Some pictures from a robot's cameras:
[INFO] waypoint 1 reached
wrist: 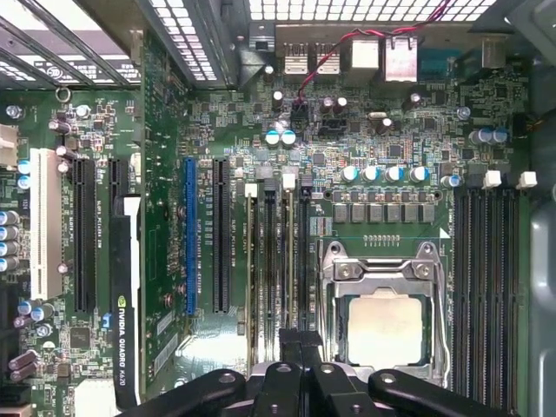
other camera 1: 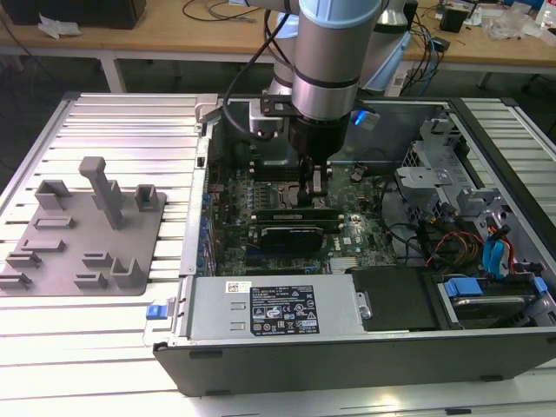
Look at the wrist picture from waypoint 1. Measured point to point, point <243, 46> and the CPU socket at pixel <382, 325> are 18 cm apart.
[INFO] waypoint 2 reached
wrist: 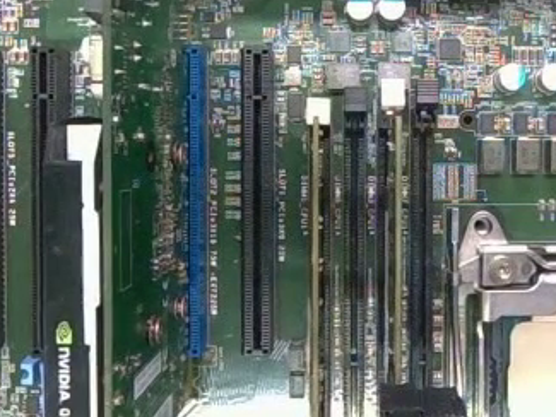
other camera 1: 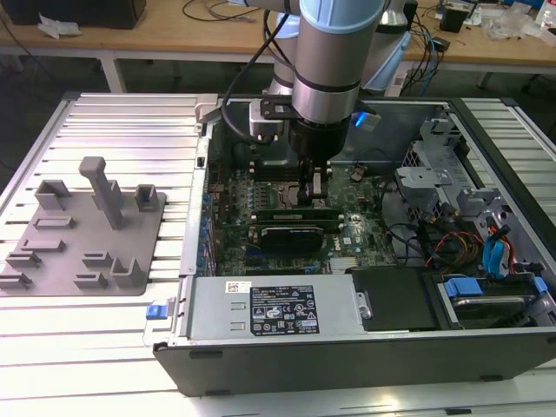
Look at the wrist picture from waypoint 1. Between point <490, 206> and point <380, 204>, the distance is 7 cm.
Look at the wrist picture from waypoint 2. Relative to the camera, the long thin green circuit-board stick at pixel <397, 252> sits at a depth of 20 cm.
